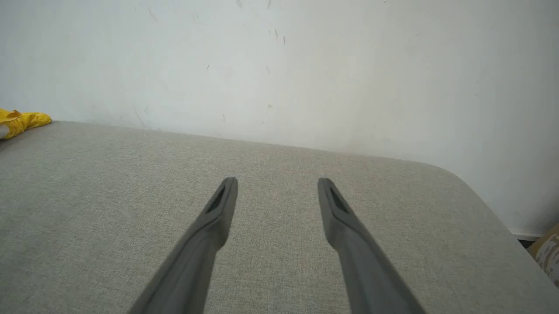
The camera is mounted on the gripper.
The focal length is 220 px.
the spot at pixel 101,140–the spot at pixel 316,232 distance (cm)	45.2
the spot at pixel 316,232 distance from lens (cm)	26.6
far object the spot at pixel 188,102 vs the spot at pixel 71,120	spot at pixel 71,120
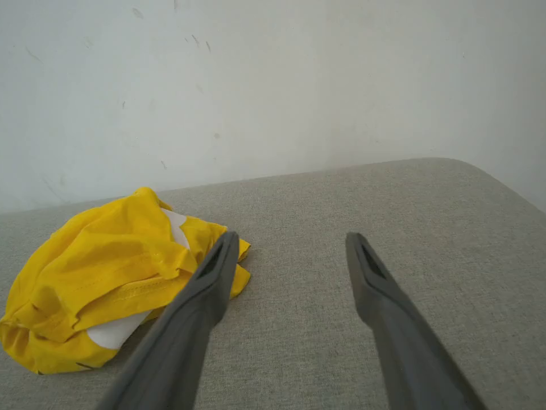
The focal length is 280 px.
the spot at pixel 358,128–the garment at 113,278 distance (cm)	47.9
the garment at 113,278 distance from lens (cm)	18.9
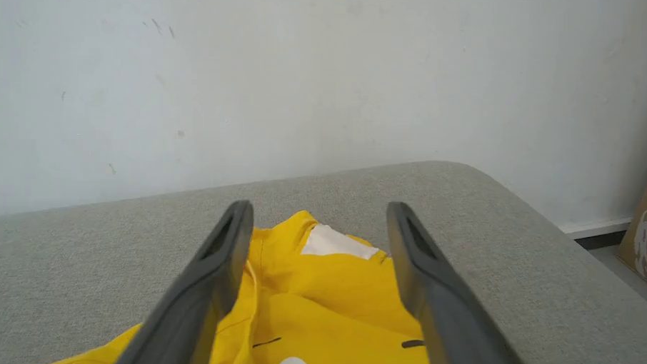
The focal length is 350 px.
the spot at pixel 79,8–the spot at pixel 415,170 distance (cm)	50.2
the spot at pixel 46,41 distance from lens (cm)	46.0
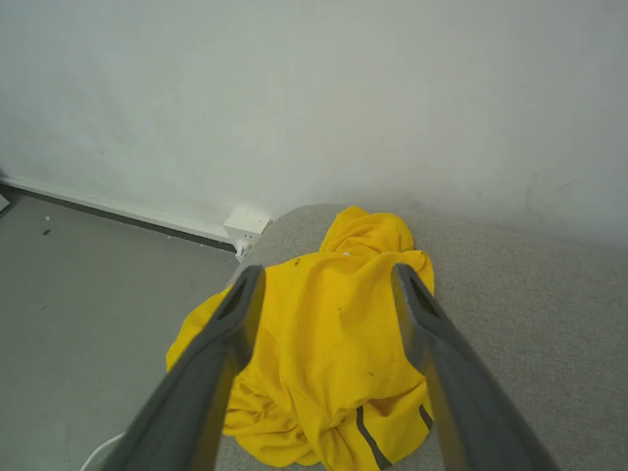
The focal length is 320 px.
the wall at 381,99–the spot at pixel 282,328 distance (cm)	30.1
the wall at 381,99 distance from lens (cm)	38.8
